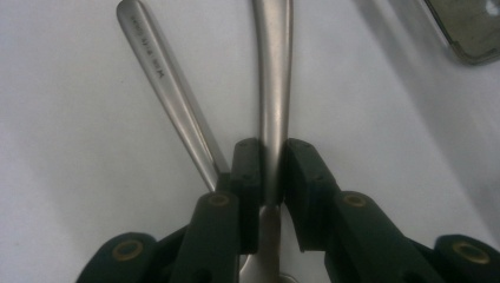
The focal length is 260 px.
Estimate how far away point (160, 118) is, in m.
0.11
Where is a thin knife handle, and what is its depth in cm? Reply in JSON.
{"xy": [275, 28], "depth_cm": 9.0}
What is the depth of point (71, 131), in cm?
11.2
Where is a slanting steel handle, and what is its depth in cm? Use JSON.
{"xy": [138, 26], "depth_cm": 11.0}
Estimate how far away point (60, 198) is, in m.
0.11
